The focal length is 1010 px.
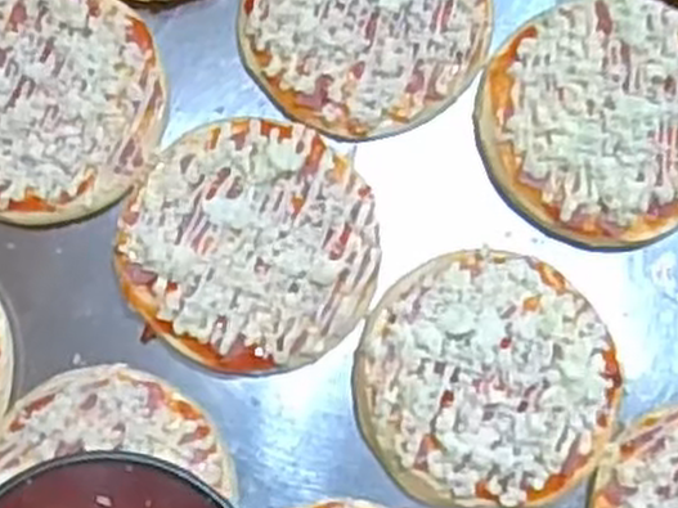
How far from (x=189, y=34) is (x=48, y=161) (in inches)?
4.93

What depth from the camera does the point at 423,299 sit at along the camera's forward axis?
58.7 cm

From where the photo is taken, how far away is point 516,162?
61.0 cm

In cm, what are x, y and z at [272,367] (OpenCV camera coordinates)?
(-3.8, 6.4, 57.8)

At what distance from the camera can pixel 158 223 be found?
582 millimetres

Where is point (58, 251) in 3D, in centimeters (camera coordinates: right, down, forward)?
(-16.7, -0.1, 59.3)

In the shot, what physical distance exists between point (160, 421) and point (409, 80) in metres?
0.25

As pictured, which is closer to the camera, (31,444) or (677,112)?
(31,444)

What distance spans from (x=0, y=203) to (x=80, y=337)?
0.303 ft

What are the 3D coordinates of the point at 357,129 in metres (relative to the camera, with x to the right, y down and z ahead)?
(0.011, -0.075, 0.613)

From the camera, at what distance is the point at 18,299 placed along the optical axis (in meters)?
0.59

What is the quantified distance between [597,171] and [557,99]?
49 mm

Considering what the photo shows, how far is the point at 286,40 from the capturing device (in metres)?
0.61

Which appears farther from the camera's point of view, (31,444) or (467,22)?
(467,22)

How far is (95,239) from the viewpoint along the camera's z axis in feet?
1.94

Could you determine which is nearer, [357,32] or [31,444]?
[31,444]

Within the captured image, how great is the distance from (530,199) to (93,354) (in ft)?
0.90

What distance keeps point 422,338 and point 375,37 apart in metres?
0.18

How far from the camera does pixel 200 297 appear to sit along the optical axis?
22.52 inches

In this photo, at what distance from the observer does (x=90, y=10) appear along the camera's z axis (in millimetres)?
603

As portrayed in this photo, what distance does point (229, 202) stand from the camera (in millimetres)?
590
